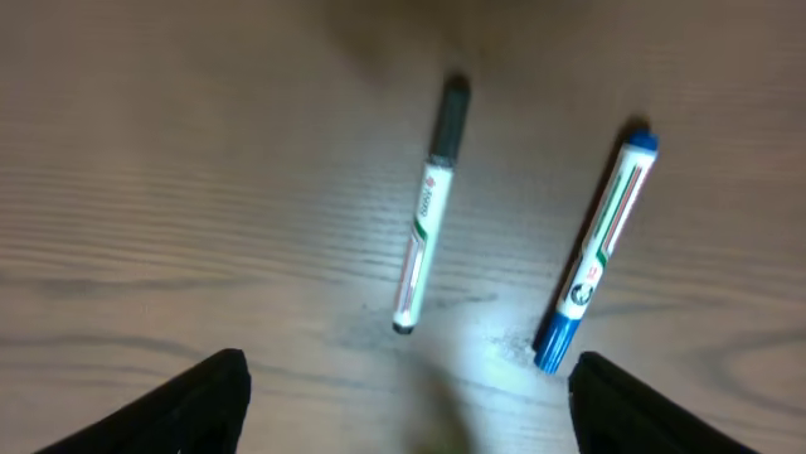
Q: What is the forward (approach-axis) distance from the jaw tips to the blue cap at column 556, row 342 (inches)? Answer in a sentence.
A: The fingertips would draw level with the blue cap at column 556, row 342 after a forward move of 4.2 inches.
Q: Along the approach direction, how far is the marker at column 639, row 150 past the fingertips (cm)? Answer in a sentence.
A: The fingertips would draw level with the marker at column 639, row 150 after a forward move of 11.7 centimetres.
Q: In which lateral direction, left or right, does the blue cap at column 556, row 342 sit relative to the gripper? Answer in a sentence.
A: The lateral correction needed for the blue cap at column 556, row 342 is to the right.
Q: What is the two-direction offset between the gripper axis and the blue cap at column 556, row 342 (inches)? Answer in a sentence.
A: The sideways and vertical offset from the gripper's axis to the blue cap at column 556, row 342 is 3.3 inches right and 3.3 inches down.
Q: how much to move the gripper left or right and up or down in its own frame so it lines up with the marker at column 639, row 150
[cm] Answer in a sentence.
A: To line the gripper up with the marker at column 639, row 150 in its own frame, it should move 11.0 centimetres right and 2.1 centimetres up.
